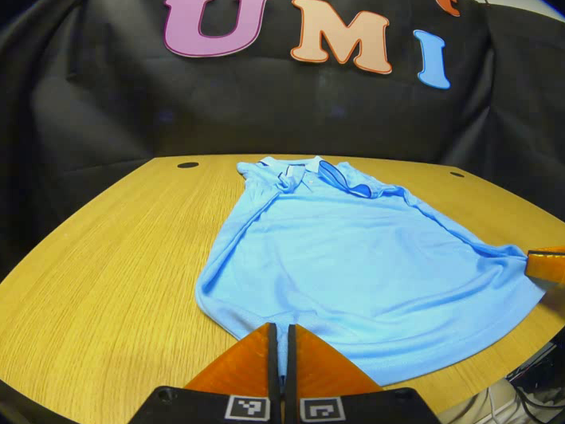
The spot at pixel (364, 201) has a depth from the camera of 39.9 centimeters.
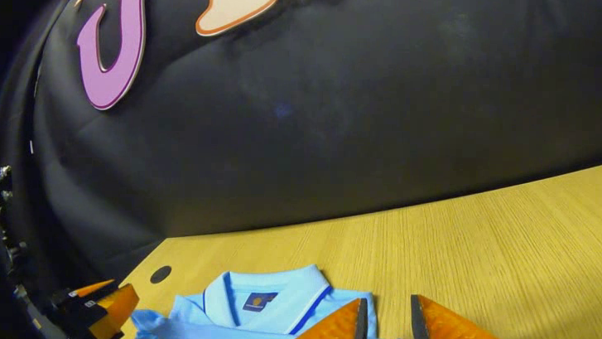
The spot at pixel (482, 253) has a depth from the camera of 21.1 centimeters.
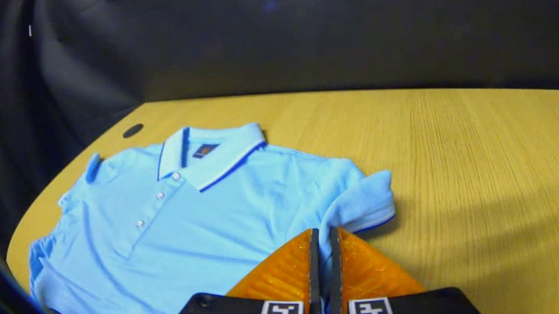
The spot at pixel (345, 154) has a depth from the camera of 28.4 centimeters.
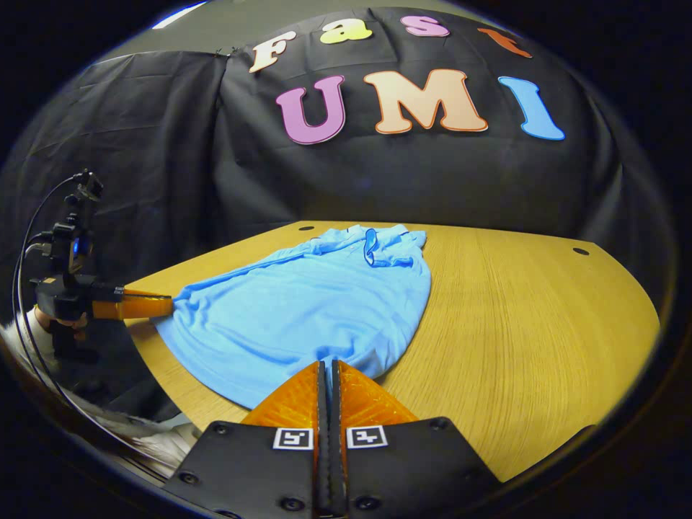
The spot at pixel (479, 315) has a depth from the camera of 24.3 centimeters.
